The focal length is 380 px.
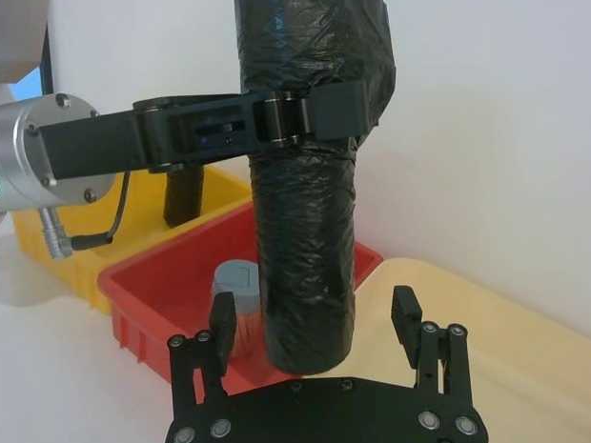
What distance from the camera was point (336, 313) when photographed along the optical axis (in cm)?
15.5

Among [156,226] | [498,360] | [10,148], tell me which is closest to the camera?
[10,148]

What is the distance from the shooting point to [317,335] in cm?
15.5

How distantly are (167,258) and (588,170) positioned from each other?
403 mm

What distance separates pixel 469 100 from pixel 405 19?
10.7cm

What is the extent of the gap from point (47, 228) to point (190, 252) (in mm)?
186

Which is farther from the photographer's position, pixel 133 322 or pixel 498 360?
pixel 498 360

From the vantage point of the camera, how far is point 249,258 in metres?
0.473

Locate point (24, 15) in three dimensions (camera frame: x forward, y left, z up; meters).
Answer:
(0.169, 0.122, 0.093)

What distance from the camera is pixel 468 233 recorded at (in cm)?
41.8

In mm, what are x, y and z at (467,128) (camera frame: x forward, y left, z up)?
(384, -179, 97)

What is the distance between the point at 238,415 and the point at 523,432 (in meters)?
0.355

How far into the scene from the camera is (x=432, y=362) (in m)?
0.137

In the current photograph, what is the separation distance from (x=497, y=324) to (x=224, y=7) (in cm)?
51.1

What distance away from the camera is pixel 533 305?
1.317 feet

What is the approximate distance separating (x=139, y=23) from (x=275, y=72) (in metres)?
0.586

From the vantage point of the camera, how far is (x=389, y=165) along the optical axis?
443 mm

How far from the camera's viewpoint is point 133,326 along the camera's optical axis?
0.997 ft

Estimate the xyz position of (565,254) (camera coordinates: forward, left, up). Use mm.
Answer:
(371, -273, -34)

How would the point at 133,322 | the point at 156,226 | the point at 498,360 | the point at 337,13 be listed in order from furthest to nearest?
1. the point at 156,226
2. the point at 498,360
3. the point at 133,322
4. the point at 337,13

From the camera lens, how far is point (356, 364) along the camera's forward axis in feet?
1.215

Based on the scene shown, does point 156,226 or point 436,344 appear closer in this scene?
point 436,344

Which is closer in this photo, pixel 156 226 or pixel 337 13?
pixel 337 13
